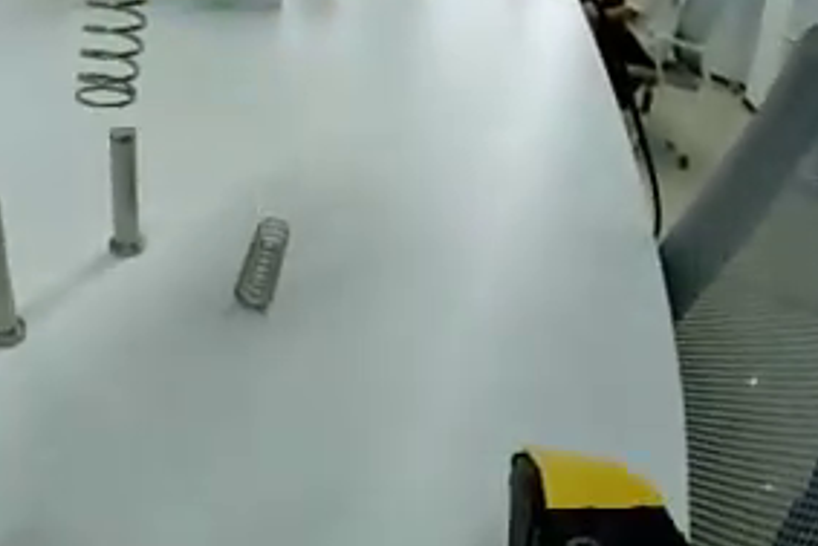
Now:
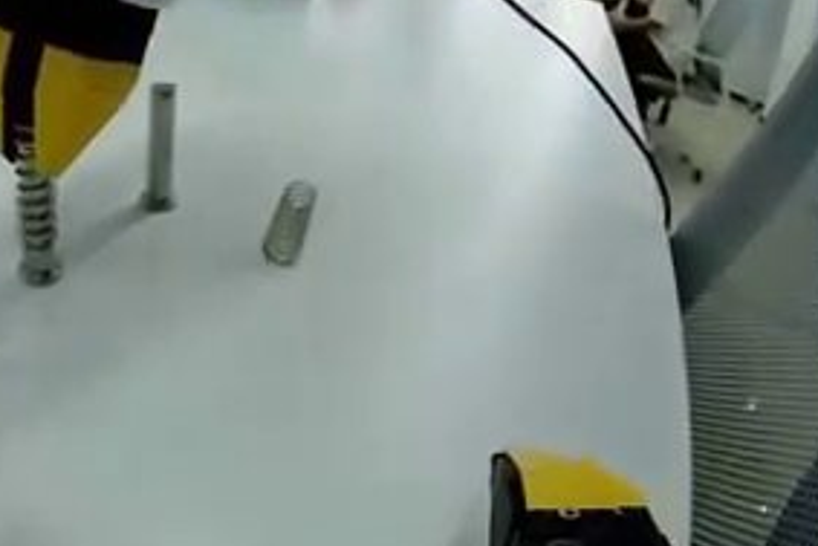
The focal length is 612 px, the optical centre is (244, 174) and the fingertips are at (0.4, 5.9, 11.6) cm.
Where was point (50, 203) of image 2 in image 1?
[6, 267]
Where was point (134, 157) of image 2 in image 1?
[98, 204]
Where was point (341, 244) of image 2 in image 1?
[317, 279]
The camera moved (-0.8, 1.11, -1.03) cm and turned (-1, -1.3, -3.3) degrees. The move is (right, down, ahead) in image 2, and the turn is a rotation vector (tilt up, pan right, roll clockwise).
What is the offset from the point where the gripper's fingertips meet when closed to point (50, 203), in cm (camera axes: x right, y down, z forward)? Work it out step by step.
Same point in image 1: (6, 267)
Lens distortion: too large to triangulate
Estimated depth ≈ 21.3 cm
Right of the camera ≈ -7.0 cm
Down from the camera ≈ 1.1 cm
From the fingertips = (right, down, depth) − fingertips = (-7.0, 1.1, 21.3) − (0.4, 5.9, 11.6) = (-7.4, -4.8, 9.7) cm
Between the fingers? no
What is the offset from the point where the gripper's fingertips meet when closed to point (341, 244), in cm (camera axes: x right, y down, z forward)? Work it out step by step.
Same point in image 1: (317, 279)
Lens distortion: small
With the camera's turn undone = (317, 279) rotated by (1, 1.3, 3.3) degrees = (325, 273)
Shift in y = 273 − 244 = 29 px
Pixels from centre = 273 − 174 = 99 px
Depth = (focal length × move down − pixels from centre × move ahead) ÷ shift = (612 × 1.11 − 99 × (-1.03)) ÷ 29 = (679.32 − (-101.97)) ÷ 29 = 781.29 ÷ 29 = 26.9 cm
Right of the camera = (x − centre x) × depth ÷ focal length = (341 − 244) × 26.9 ÷ 612 = 4.3 cm
Down from the camera = (y − centre y) × depth ÷ focal length = (244 − 174) × 26.9 ÷ 612 = 3.1 cm
From the fingertips = (right, down, depth) − fingertips = (4.3, 3.1, 26.9) − (0.4, 5.9, 11.6) = (3.9, -2.8, 15.3) cm
Between the fingers? no
